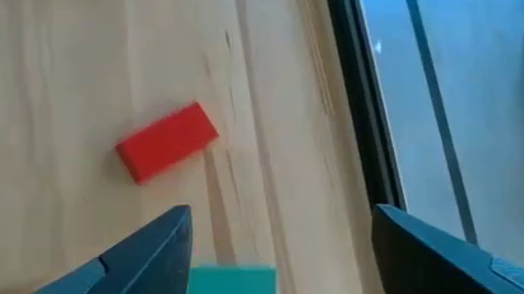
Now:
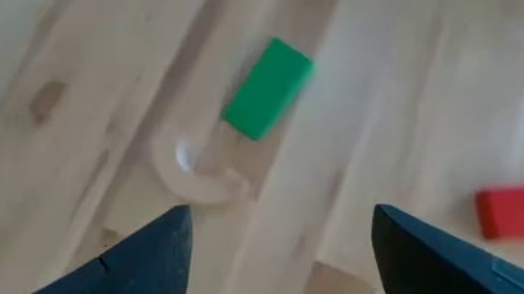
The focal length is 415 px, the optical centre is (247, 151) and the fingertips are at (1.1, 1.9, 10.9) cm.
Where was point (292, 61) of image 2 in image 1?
out of view
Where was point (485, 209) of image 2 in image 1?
[127, 158]
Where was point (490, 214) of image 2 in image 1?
[132, 161]
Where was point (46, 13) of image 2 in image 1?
out of view
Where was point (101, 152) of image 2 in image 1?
out of view
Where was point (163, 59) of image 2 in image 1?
out of view
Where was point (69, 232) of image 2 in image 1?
out of view
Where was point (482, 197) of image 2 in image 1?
[121, 149]
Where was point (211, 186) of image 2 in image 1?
out of view
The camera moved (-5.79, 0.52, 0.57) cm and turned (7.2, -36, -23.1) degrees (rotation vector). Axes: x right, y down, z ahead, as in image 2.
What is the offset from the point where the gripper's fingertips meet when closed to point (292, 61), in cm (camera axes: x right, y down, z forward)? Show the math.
Same point in image 1: out of view, so can't triangulate
Depth by eye ≈ 25.8 cm
Right of the camera = (x − centre x) × depth / focal length = (292 − 247) × 25.8 / 415 = 2.8 cm
Down from the camera = (y − centre y) × depth / focal length = (61 − 151) × 25.8 / 415 = -5.6 cm
From the fingertips = (right, down, depth) − fingertips = (2.8, -5.6, 25.8) − (1.1, 1.9, 10.9) = (1.7, -7.5, 14.9) cm
Between the fingers? no
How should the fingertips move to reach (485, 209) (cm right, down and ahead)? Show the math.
Same point in image 1: (127, 158)
Lens distortion: small
Without the rotation = (127, 158) rotated by (-7.2, 36, 23.1) degrees = (386, 217)
Shift in x = 386 − 485 = -99 px
Pixels from centre = 386 − 247 = 139 px
Depth = (focal length × move right − pixels from centre × move ahead) / shift = (415 × (-5.79) − 139 × 0.57) / (-99) = (-2402.85 − 79.23) / (-99) = -2482.08 / (-99) = 25.1 cm
Right of the camera = (x − centre x) × depth / focal length = (485 − 247) × 25.1 / 415 = 14.4 cm
Down from the camera = (y − centre y) × depth / focal length = (209 − 151) × 25.1 / 415 = 3.5 cm
From the fingertips = (right, down, depth) − fingertips = (14.4, 3.5, 25.1) − (1.1, 1.9, 10.9) = (13.3, 1.6, 14.2) cm
Between the fingers? no
